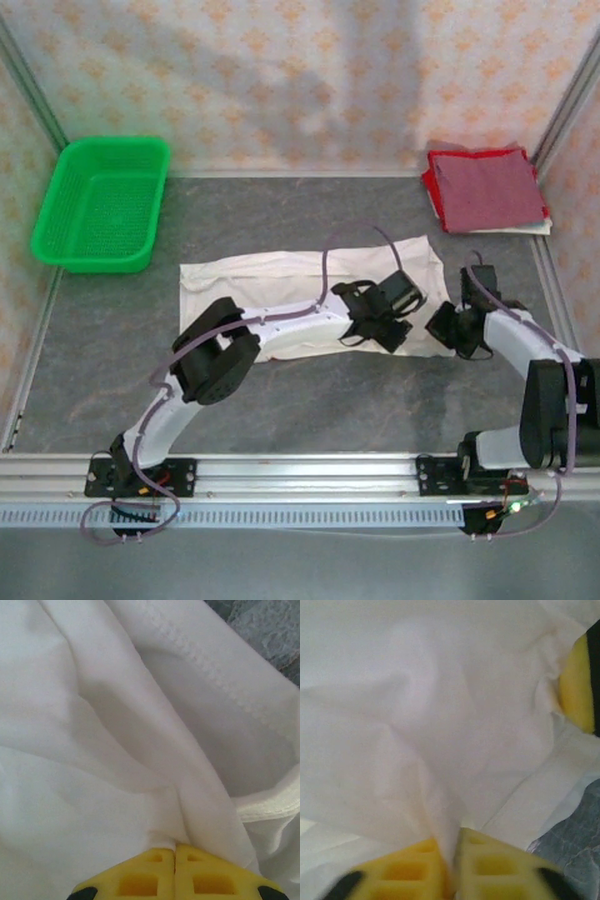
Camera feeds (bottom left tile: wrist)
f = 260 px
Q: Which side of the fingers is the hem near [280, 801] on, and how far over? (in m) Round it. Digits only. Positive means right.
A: 0.03
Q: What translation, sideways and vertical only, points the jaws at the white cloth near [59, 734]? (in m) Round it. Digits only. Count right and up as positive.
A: [-0.04, 0.04]
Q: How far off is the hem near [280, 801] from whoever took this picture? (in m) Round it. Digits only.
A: 0.08
